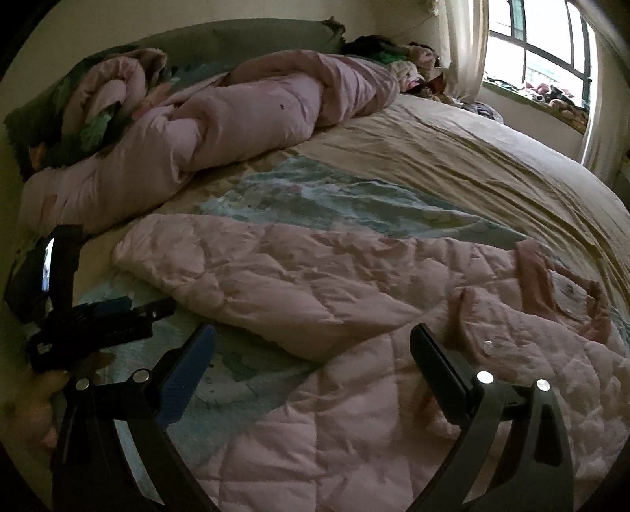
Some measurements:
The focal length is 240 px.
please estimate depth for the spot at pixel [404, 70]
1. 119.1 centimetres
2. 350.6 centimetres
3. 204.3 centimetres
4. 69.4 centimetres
1
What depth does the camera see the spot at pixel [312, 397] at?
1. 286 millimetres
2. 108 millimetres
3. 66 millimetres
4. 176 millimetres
4
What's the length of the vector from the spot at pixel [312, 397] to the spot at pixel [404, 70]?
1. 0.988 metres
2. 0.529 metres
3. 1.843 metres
3
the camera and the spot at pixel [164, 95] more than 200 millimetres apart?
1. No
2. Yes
2
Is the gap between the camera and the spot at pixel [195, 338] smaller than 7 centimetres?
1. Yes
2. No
2
